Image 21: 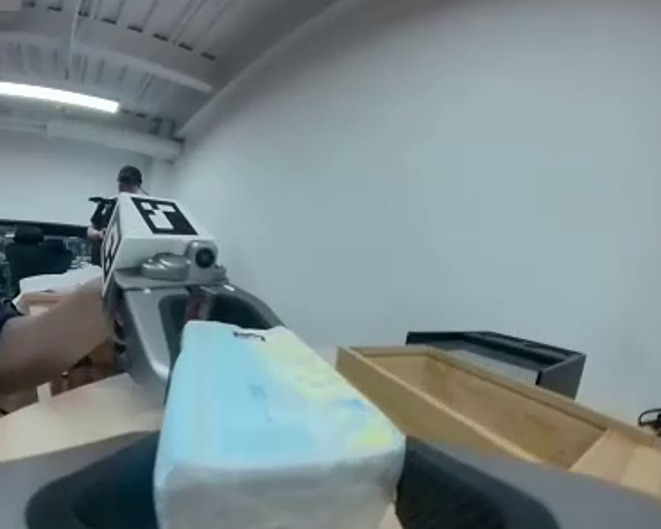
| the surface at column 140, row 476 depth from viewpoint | 0.04 m |
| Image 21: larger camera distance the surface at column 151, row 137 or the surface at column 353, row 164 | The surface at column 151, row 137 |
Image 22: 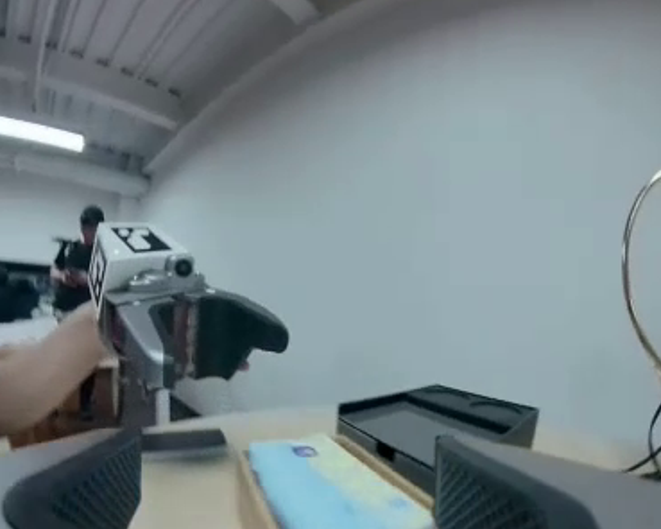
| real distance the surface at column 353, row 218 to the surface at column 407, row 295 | 0.44 m |
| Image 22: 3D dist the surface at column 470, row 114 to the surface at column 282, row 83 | 1.27 m |
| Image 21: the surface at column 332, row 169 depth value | 1.55 m |
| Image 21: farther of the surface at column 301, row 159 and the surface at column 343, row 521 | The surface at column 301, row 159 |
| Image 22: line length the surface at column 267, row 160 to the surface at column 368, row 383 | 1.44 m |
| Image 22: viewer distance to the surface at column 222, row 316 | 0.19 m |
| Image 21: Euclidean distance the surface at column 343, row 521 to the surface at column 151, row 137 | 4.09 m |
